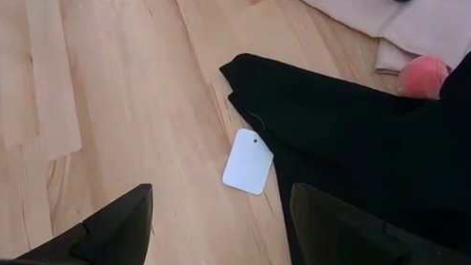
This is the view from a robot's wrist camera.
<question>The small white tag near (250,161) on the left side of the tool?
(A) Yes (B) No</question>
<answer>B</answer>
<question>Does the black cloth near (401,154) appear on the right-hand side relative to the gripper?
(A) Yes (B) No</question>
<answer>A</answer>
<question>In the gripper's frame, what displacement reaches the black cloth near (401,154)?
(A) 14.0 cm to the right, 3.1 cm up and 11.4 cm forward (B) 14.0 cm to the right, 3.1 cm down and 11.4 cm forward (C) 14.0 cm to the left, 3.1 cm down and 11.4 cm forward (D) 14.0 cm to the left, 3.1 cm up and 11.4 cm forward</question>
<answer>B</answer>
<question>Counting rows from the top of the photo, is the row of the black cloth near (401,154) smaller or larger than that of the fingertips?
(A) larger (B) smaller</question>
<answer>B</answer>
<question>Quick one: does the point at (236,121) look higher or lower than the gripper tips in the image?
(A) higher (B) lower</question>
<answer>A</answer>
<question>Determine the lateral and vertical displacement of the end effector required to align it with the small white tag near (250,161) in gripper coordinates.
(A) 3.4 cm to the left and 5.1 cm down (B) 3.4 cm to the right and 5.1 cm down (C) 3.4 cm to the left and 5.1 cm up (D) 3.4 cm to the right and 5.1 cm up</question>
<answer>B</answer>
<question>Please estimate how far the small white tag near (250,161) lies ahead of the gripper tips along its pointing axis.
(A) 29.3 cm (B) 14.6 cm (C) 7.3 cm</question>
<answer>B</answer>
